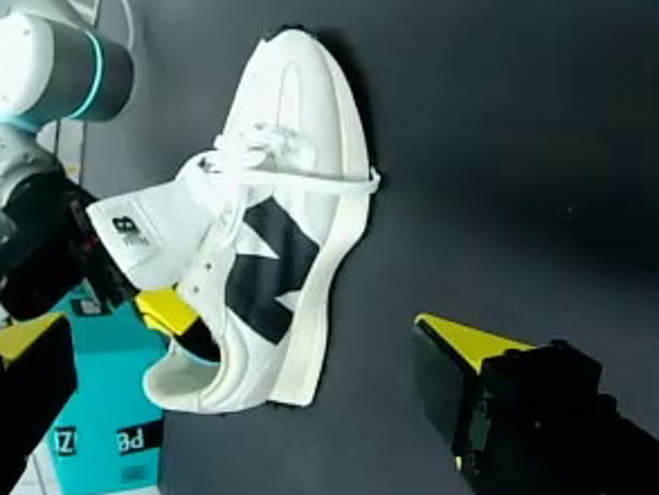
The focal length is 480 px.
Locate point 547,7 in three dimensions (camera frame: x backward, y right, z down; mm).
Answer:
(-203, 118, -113)

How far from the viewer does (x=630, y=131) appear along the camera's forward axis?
7.21 inches

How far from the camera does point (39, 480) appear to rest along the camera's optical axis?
253.4cm

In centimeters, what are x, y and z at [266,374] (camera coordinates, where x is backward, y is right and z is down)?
(-33.0, -4.2, 9.2)

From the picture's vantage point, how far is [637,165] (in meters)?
0.183

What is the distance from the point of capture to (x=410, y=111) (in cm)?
28.2

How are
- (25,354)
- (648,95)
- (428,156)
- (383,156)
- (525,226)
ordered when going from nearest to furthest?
(25,354)
(648,95)
(525,226)
(428,156)
(383,156)

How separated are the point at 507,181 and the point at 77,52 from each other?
1.347 ft

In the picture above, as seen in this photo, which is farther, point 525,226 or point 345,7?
point 345,7

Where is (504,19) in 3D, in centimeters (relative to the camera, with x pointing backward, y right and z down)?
(-22.3, 10.0, -11.6)

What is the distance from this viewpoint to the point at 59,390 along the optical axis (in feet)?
0.302

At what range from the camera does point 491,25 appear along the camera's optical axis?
9.06 inches

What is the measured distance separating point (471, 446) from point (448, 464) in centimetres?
22.7

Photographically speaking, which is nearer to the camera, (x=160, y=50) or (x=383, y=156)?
(x=383, y=156)

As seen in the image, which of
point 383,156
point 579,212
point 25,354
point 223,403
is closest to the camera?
point 25,354

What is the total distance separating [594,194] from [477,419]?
0.552ft

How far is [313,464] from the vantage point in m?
0.374

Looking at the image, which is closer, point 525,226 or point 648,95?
point 648,95

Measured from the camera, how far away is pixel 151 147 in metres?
0.615

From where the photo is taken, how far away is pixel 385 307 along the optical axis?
0.309m

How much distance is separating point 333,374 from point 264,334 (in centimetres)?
7.4

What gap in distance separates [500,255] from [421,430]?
0.408 feet

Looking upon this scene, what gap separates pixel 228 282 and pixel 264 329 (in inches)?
1.72
